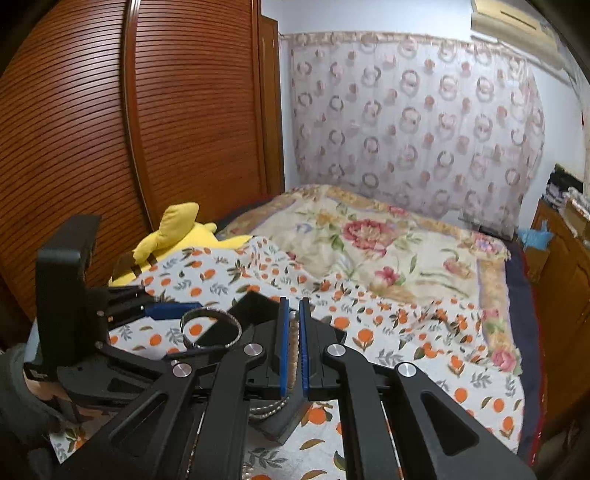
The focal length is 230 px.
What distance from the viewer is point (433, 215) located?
1.701 metres

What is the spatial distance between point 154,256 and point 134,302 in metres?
0.493

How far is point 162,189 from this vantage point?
0.779 m

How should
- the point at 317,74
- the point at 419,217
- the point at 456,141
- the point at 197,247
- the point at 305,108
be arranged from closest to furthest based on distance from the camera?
the point at 197,247 → the point at 419,217 → the point at 456,141 → the point at 317,74 → the point at 305,108

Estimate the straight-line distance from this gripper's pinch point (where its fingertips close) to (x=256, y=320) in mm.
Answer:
174

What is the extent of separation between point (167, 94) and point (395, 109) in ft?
5.347

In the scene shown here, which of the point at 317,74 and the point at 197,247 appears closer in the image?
the point at 197,247

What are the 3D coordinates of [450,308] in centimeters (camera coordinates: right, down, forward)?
(41.3, 15.6, 48.2)

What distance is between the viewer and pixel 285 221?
104.4cm

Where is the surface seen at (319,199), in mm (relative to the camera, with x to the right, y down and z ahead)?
(145, -280, 1248)

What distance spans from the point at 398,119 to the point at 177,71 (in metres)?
1.603

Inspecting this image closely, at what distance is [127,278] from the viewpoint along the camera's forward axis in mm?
499

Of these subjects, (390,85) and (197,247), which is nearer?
(197,247)

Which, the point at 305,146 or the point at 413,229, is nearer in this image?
the point at 413,229

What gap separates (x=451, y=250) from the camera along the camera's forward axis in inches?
34.56

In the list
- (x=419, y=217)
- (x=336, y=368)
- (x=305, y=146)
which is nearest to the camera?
(x=336, y=368)

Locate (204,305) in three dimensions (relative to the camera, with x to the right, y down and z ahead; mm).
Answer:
(-138, 87, 326)

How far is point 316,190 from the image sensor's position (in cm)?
132.4

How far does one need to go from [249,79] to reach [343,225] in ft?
3.021

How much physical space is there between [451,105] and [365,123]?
30.21 inches

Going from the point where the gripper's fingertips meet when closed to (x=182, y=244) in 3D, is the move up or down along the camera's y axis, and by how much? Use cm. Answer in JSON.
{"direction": "up", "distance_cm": 4.9}

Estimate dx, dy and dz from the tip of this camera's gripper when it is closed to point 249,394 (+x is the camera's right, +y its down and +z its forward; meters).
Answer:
(-0.017, 0.014, -0.062)

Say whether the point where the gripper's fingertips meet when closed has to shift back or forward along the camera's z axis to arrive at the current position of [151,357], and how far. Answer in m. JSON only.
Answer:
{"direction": "forward", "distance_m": 0.112}

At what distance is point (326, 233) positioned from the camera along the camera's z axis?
1020 mm

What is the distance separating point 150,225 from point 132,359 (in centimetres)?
86.3

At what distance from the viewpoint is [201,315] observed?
0.211 metres

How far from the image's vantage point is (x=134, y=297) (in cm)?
18.3
